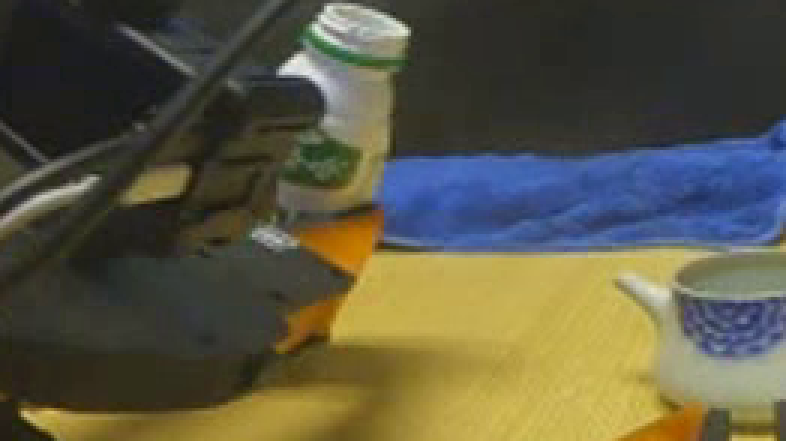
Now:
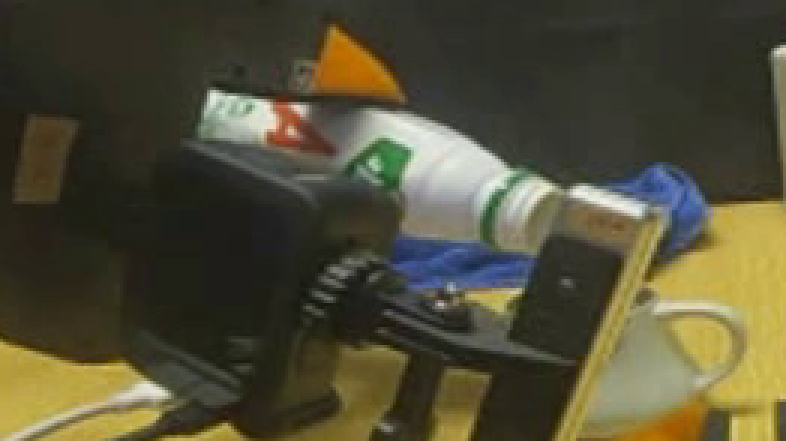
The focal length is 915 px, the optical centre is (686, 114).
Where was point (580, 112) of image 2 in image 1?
[710, 64]
